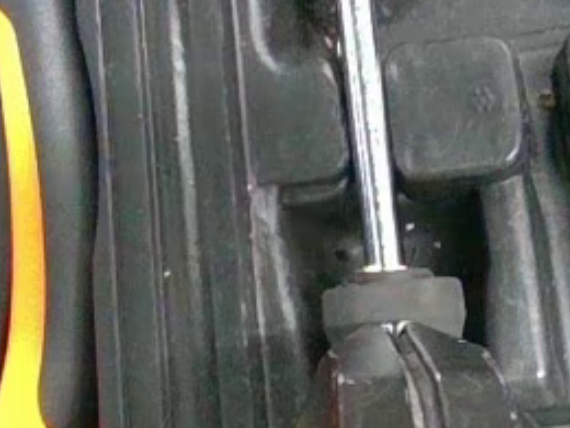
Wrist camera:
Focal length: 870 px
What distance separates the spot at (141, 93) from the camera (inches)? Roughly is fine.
Approximately 5 inches.
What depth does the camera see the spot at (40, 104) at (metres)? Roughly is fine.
Approximately 0.12 metres.
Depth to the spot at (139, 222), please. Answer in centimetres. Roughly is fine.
Approximately 11 centimetres.
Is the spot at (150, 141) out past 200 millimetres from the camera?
No.
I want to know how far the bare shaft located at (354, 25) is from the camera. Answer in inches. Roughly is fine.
Approximately 5 inches.
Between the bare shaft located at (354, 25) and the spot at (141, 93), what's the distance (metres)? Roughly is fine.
Approximately 0.03 metres.
